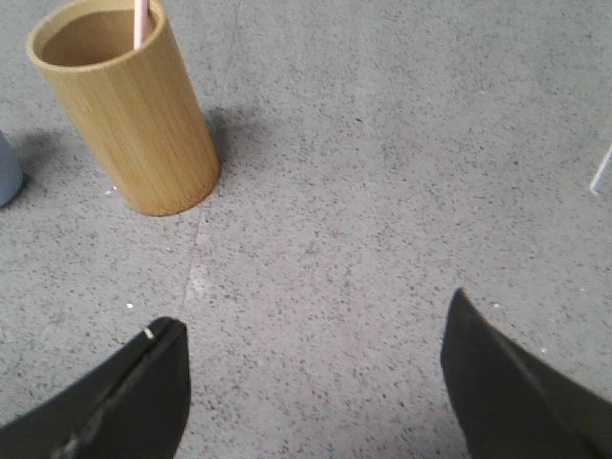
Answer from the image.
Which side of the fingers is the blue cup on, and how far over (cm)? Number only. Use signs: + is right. -23.5
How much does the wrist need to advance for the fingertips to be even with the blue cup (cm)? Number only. 26.8
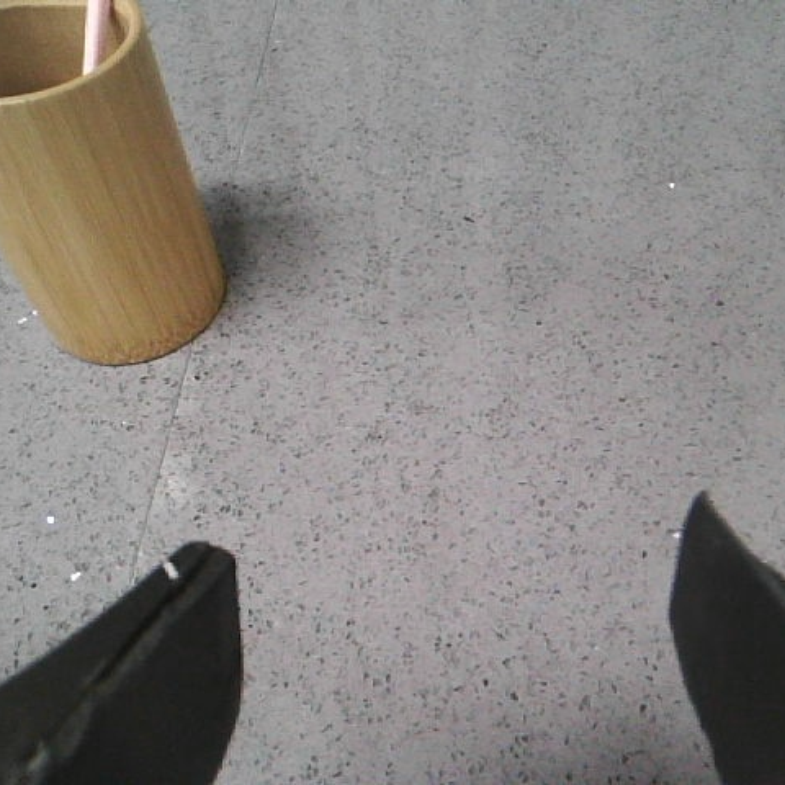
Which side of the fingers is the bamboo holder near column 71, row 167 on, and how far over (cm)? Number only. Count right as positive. -12.6
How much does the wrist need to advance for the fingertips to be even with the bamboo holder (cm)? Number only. 17.9
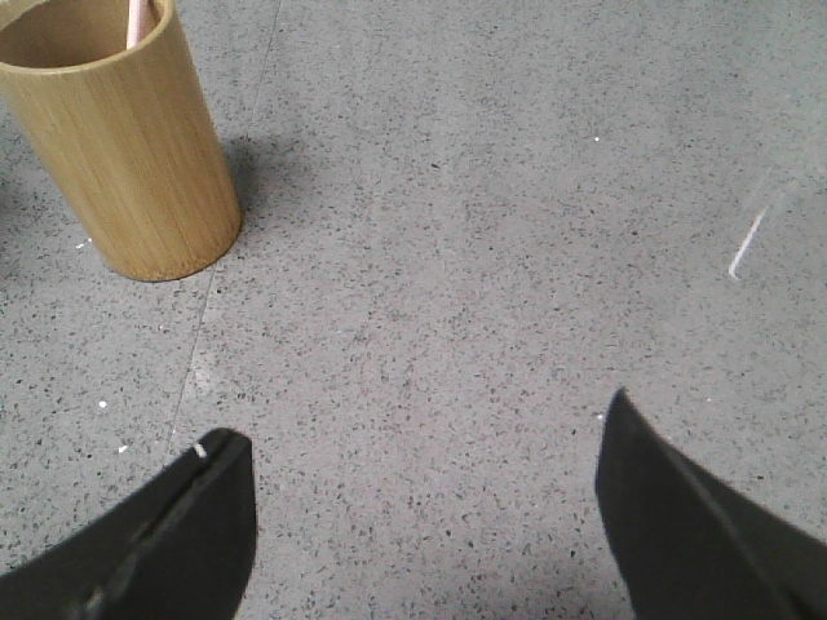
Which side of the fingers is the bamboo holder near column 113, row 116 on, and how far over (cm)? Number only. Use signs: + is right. -12.7
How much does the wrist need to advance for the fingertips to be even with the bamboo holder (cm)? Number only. 17.6
